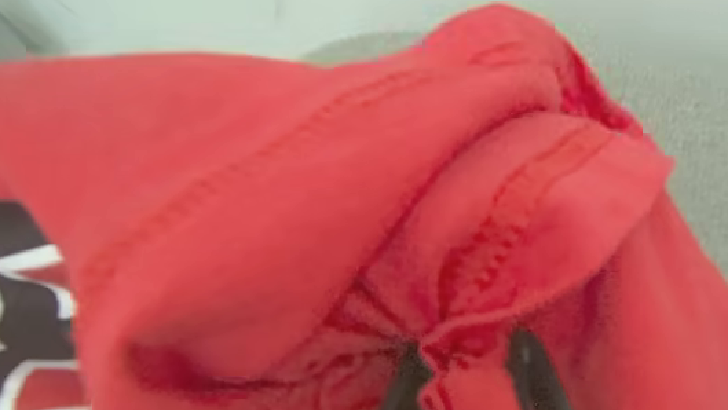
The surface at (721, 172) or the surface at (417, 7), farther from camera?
The surface at (417, 7)
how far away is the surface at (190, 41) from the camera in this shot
646 mm
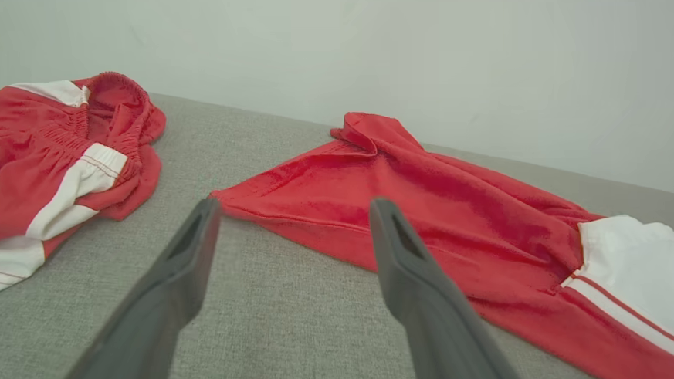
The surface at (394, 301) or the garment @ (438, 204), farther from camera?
The garment @ (438, 204)
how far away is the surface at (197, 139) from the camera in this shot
344 mm
